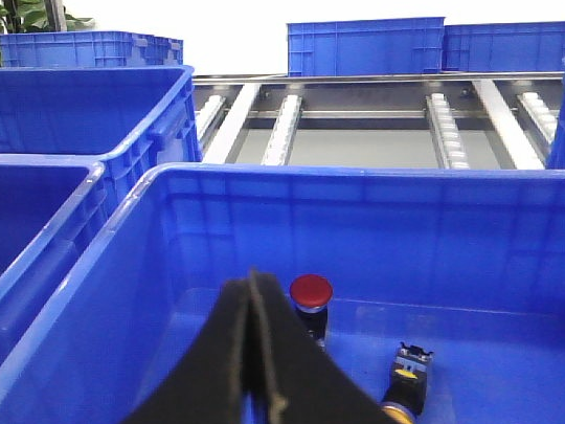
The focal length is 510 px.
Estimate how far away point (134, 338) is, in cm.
46.6
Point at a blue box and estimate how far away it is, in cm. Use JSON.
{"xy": [128, 118], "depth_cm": 87.3}
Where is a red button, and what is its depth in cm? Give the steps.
Position in the image: (311, 290)
Edges: (290, 291), (332, 291)
Size in the image = 332 − 290 = 42 px
Actual size ≈ 3.8 cm
Distance from the camera = focal length × actual size ÷ size in the image = 510 × 3.8 ÷ 42 = 46.1 cm
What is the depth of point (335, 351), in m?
0.503
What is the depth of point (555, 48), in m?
1.619
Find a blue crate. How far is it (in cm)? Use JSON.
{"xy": [450, 262], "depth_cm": 50.6}
